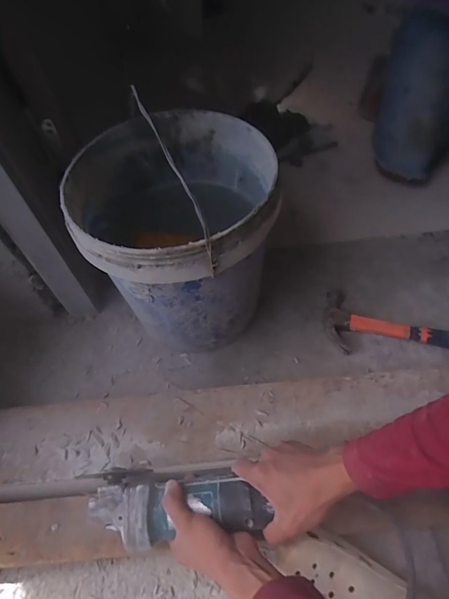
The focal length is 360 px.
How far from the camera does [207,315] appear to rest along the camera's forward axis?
57.8cm

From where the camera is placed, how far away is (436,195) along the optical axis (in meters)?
0.898

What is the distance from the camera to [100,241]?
1.435 ft

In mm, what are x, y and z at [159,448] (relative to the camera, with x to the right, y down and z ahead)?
(-96, 221, 541)

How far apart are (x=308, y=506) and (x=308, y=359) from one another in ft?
1.023

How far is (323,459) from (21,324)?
23.87 inches

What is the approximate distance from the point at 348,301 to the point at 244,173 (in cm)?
33.3

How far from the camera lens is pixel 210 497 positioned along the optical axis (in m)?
0.435

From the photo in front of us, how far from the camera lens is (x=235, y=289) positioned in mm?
566

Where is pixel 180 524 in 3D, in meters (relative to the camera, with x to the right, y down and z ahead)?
(-0.049, 0.251, 0.406)

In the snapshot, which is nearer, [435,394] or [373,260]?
[435,394]

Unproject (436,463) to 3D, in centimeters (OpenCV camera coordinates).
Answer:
(19.7, 15.2, 33.8)

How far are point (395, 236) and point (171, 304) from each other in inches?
22.54

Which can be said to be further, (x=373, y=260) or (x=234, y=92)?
(x=234, y=92)

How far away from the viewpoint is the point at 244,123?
548mm

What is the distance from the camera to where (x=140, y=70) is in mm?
1330

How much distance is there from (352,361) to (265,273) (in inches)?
9.66

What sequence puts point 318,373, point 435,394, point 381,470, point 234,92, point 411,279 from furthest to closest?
point 234,92
point 411,279
point 318,373
point 435,394
point 381,470

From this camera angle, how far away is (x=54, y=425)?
56.6cm

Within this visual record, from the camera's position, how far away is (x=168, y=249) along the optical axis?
16.58 inches

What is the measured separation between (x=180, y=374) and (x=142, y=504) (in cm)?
26.7

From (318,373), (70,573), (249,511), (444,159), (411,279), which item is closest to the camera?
(249,511)

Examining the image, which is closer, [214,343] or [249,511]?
[249,511]
